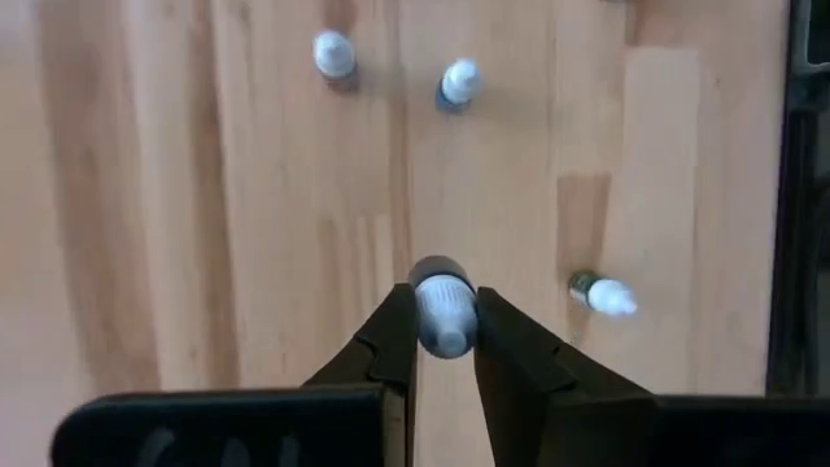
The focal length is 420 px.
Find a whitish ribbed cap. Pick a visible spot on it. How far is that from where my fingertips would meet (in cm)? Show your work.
Where the fingertips would meet: at (457, 310), depth: about 11.0 cm
Whitish ribbed cap: at (335, 62), depth: about 18.1 cm
Ahead = object depth - fingertip depth = 18.1 - 11.0 = 7.1 cm
Right of the fingertips: about -4.6 cm
Down from the fingertips: about -9.4 cm
Distance = sqrt(ahead^2 + right^2 + down^2) = sqrt(7.1^2 + (-4.6)^2 + (-9.4)^2) = 12.6 cm
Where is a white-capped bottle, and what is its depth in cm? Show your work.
Position in the image: (601, 292)
Opposite edges: (597, 311), (608, 279)
Size in the image = sqrt((608 - 597)^2 + (311 - 279)^2) = 34 px
Actual size: about 1.7 cm
Depth = focal length * actual size / size in the image = 420 * 1.7 / 34 = 21.0 cm
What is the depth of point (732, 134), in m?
0.23
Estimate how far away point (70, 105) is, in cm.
21.0
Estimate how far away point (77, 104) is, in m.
0.21
